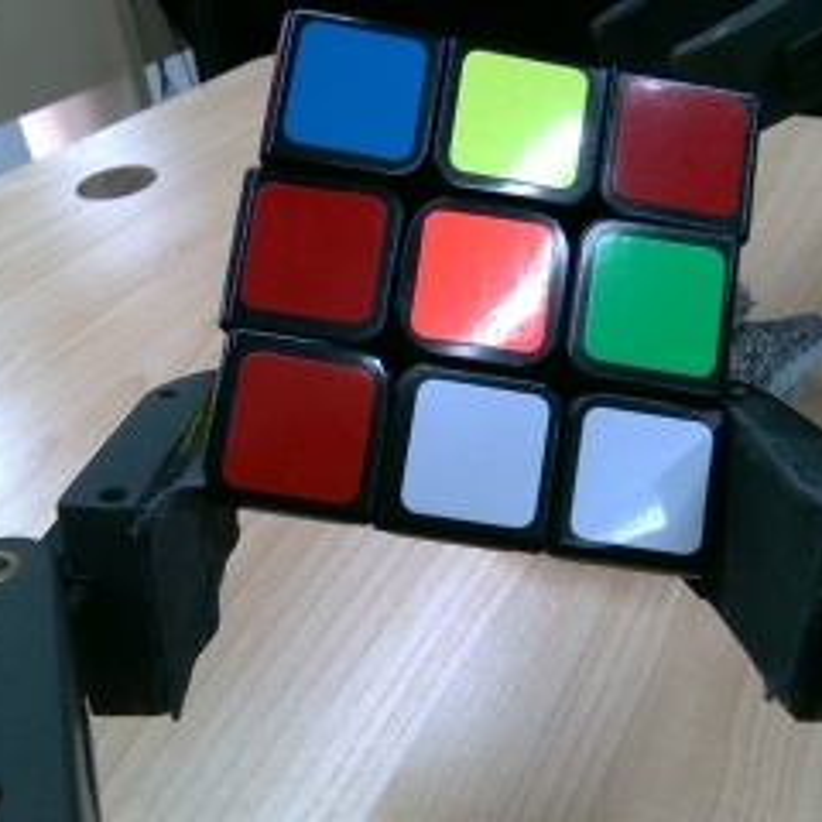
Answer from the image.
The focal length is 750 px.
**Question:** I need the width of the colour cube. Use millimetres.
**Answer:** 58

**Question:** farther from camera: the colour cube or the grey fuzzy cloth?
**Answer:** grey fuzzy cloth

